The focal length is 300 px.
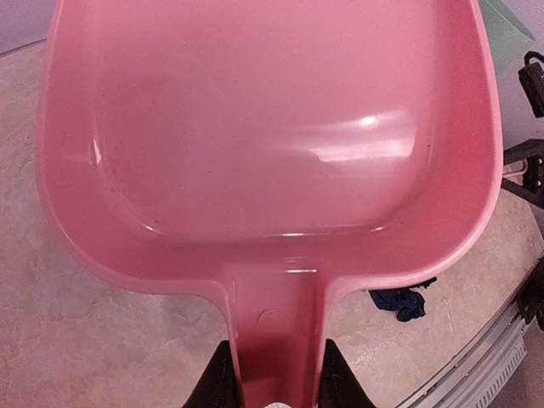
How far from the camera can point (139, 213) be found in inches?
3.67

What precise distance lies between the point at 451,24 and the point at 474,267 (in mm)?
460

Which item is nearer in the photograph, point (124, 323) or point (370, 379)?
point (124, 323)

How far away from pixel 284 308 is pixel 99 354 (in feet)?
0.91

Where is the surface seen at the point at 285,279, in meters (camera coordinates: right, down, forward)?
(0.003, 0.018, 0.070)

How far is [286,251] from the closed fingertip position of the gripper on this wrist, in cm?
3.9

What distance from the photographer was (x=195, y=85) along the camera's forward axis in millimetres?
92

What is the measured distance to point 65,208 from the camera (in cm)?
7.0

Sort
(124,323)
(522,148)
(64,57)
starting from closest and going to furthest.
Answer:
(64,57) < (522,148) < (124,323)

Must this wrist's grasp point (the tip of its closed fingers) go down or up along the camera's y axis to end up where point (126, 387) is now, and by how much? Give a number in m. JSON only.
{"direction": "down", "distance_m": 0.132}

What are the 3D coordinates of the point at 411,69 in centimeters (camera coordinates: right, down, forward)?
(5.0, -4.8, 9.2)

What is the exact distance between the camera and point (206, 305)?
294 mm

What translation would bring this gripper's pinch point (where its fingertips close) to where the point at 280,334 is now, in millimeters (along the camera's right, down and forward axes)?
(1, -19, -25)

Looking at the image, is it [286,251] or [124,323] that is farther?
[124,323]

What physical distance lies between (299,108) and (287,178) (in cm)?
2.3

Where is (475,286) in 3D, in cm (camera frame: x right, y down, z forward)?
(33.0, 13.4, 39.9)

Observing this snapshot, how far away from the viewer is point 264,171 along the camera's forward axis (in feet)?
0.31

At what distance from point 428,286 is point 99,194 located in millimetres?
417

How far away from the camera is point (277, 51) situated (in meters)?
0.09

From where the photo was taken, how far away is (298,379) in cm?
6.8

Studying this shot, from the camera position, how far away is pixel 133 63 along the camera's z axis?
8.9 centimetres

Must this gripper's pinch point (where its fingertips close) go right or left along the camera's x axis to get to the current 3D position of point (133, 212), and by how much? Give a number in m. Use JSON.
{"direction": "left", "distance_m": 0.048}

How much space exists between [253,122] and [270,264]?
0.151 feet

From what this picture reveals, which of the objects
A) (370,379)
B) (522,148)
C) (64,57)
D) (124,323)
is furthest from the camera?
(370,379)

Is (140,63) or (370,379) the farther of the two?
(370,379)

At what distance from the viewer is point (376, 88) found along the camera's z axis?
93mm
